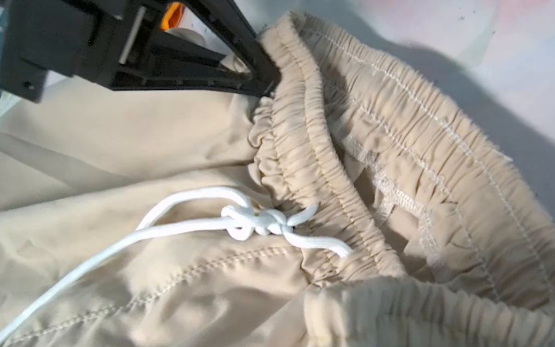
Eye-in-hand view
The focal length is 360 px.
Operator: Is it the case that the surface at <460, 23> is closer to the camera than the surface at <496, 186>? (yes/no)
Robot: No.
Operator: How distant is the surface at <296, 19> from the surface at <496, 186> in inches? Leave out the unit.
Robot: 4.9
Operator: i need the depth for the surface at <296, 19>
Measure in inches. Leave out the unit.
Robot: 7.6
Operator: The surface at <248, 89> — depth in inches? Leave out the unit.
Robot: 7.4
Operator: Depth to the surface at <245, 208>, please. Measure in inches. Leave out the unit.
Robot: 7.0
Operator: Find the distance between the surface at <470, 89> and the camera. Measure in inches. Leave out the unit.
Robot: 6.9
